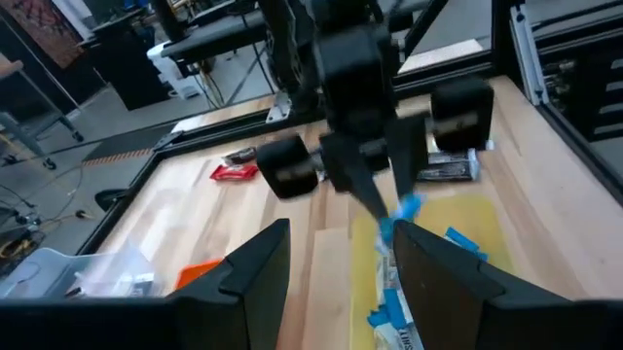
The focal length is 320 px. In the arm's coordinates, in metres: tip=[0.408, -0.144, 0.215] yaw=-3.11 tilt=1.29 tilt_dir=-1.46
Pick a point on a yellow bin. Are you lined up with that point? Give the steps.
Yellow bin: pixel (458, 224)
Where the gripper would land if lowered straight down: below the picture
Gap right in the picture ≈ 0.088 m
Gap up in the picture ≈ 0.147 m
Picture right, in the arm's axes = (cos(yaw), sin(yaw)) = (cos(-3.11), sin(-3.11)) = (-1.000, -0.032)
Picture up, in the arm's axes = (-sin(yaw), cos(yaw)) = (0.032, -1.000)
Move = gap right · picture right + gap up · picture up = 0.088 · (-1.000, -0.032) + 0.147 · (0.032, -1.000) = (-0.083, -0.150) m
New position = tip + move = (0.408, -0.144) + (-0.083, -0.150) = (0.325, -0.294) m
Length of the move = √((-0.083)² + (-0.150)²) = 0.171 m
Lined up (within 0.02 m)? 0.171 ≥ 0.02, so no
